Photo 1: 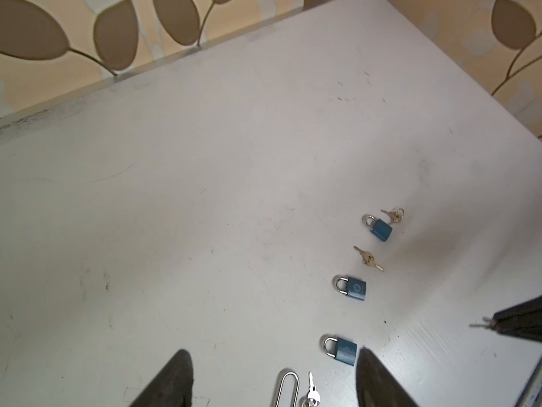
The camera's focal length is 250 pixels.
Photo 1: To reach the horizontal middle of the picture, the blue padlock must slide left.
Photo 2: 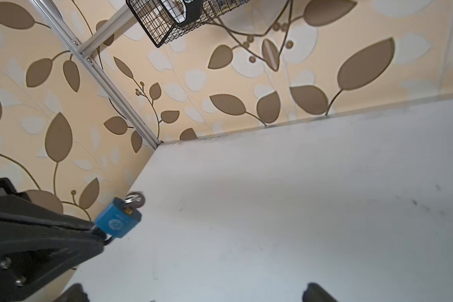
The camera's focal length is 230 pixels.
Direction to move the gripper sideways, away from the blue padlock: right.
